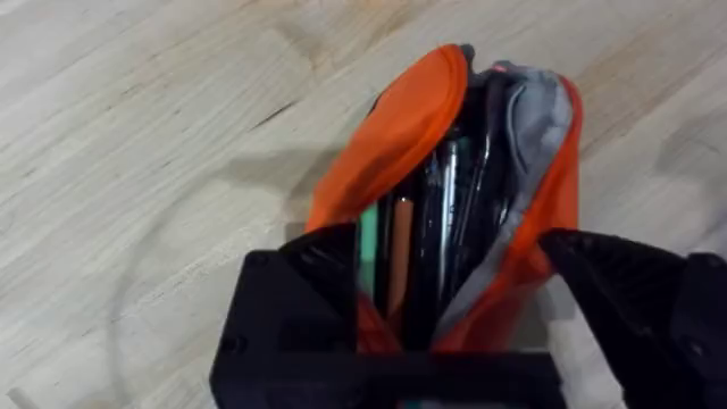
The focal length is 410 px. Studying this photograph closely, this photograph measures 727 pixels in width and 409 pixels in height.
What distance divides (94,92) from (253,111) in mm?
94

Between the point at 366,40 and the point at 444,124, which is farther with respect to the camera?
the point at 366,40

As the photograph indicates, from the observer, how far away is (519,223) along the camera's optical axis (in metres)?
0.197

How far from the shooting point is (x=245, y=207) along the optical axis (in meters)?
0.249

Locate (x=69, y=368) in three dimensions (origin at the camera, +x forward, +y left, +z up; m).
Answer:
(0.237, 0.167, -0.092)

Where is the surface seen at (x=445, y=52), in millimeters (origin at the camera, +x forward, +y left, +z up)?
(200, -41, 75)

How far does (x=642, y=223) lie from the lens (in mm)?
267

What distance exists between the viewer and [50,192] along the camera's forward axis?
241mm

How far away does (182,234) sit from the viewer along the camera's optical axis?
0.246 m

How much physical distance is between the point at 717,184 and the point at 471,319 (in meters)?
0.211

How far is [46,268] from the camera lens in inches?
9.42

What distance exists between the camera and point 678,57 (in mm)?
274

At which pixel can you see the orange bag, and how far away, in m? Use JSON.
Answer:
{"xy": [397, 148], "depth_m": 0.196}

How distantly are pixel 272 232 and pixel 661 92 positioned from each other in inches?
10.57

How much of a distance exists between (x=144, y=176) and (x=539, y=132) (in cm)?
22.0

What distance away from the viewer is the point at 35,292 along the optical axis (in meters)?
0.238

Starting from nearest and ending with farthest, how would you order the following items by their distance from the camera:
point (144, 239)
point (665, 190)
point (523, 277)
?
point (523, 277) < point (144, 239) < point (665, 190)

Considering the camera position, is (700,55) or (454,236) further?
(700,55)
